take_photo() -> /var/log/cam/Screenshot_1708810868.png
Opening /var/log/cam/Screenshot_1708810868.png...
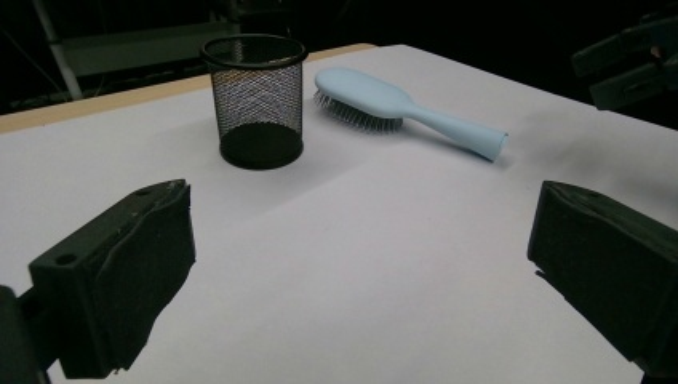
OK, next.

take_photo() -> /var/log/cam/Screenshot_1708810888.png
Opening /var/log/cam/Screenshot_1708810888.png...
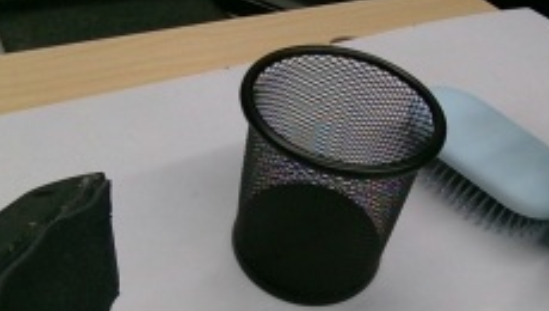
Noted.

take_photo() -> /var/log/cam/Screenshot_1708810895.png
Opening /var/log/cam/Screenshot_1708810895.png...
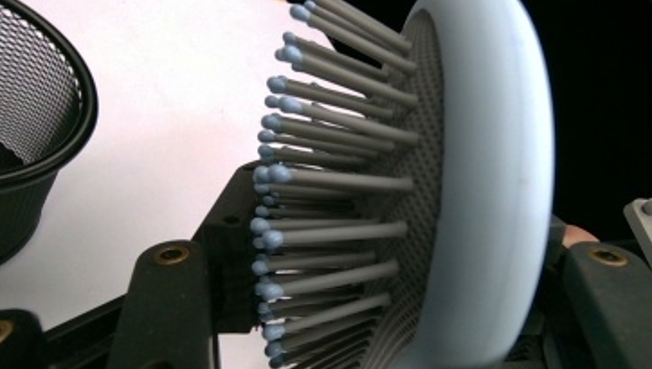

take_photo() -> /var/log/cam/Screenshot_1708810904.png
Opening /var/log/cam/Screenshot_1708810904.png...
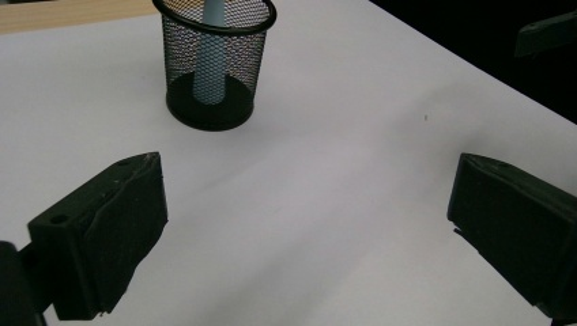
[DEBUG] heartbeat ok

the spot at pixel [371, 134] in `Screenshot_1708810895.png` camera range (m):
0.079
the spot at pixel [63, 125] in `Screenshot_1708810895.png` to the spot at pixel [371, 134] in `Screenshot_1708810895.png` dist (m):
0.149
